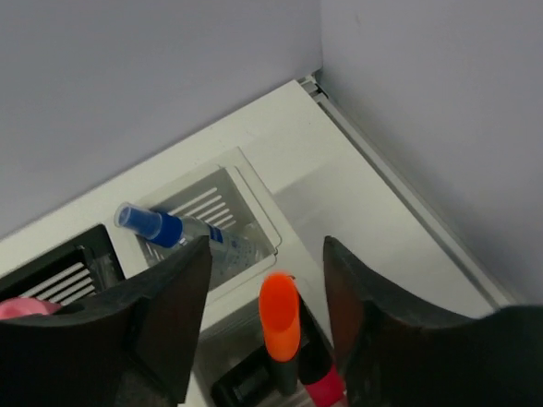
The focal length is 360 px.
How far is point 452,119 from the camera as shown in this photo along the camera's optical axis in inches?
11.46

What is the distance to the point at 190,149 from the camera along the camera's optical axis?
422mm

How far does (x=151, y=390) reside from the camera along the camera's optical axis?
0.286ft

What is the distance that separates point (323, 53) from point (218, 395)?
15.01 inches

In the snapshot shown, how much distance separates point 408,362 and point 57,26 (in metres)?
0.330

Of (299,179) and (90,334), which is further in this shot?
(299,179)

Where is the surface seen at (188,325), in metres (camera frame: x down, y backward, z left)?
(0.040, -0.120, 0.027)

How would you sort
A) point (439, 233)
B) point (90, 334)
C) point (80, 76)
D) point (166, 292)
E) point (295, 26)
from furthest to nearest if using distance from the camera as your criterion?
point (295, 26) → point (439, 233) → point (80, 76) → point (166, 292) → point (90, 334)

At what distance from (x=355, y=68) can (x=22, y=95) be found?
0.315m

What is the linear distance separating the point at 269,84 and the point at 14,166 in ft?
0.922

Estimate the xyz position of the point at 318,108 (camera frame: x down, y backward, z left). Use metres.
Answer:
(-0.112, -0.423, -0.055)

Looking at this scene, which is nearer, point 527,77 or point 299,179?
point 527,77

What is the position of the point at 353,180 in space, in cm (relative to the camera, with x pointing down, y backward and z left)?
(-2.4, -37.8, -8.6)

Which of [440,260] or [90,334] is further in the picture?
[440,260]

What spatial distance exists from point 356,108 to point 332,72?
2.16 inches

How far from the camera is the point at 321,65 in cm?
45.4

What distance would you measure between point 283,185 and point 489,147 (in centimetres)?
19.4

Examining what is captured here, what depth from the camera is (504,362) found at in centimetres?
3.7

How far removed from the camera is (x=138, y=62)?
0.332m

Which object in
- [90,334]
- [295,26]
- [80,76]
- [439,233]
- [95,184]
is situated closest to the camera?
[90,334]

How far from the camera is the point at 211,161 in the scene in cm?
25.7

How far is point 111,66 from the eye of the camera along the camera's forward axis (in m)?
0.322

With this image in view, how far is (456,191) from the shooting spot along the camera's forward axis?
33.7 centimetres
